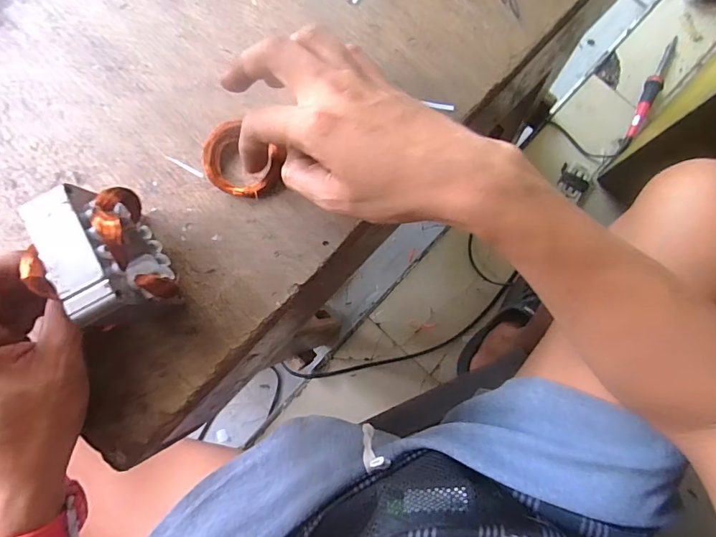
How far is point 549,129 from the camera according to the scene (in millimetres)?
793

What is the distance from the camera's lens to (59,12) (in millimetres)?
345

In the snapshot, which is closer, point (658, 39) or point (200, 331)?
point (200, 331)

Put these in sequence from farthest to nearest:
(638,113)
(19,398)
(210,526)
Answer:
(638,113)
(210,526)
(19,398)

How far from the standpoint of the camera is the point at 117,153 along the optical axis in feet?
1.089

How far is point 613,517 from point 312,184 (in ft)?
1.145

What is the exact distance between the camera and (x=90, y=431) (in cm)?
31.7

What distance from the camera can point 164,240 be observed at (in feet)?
1.056

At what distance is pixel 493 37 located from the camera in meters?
0.309

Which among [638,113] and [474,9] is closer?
[474,9]

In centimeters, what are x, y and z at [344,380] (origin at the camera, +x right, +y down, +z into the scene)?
(-2.2, 19.7, 78.6)

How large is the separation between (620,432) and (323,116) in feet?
1.052

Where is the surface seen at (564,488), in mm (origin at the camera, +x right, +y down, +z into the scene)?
(170, 180, 348)

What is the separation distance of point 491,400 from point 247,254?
271mm

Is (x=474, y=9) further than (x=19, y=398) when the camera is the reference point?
Yes

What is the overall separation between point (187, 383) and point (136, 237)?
0.102 m

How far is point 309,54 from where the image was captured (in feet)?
0.822

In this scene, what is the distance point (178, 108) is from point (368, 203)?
0.578 feet

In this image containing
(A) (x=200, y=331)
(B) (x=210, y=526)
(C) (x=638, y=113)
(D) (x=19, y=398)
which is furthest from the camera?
(C) (x=638, y=113)

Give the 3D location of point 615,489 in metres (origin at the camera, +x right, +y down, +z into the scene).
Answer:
(0.207, 0.177, 0.338)

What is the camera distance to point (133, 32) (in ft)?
1.110

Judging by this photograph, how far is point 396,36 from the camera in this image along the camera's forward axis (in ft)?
1.035

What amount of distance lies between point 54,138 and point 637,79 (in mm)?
902
